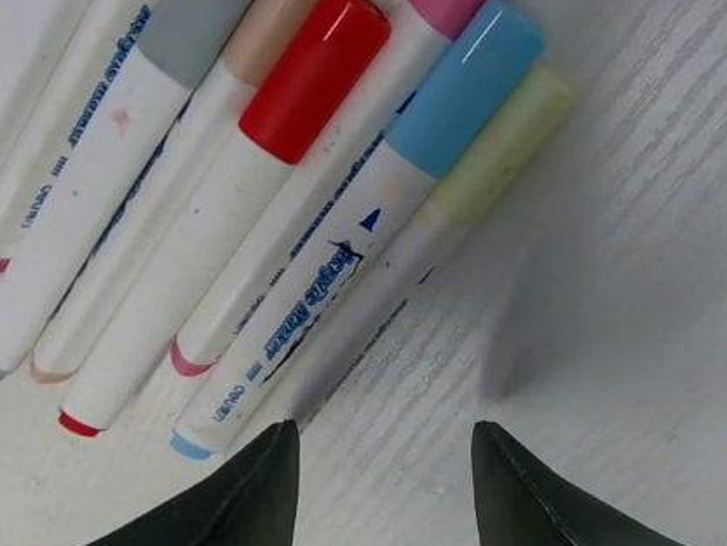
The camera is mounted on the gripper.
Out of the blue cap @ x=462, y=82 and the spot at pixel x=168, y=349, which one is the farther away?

spot at pixel x=168, y=349

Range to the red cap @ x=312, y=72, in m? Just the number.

0.124

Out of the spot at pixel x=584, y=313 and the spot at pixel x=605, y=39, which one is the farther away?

spot at pixel x=584, y=313

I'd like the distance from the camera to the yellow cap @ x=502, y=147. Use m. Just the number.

0.127

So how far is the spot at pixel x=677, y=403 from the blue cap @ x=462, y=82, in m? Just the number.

0.086

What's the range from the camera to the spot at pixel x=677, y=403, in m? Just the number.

0.148

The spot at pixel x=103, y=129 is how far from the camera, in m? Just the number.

0.141

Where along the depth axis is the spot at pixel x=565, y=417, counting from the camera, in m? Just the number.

0.155

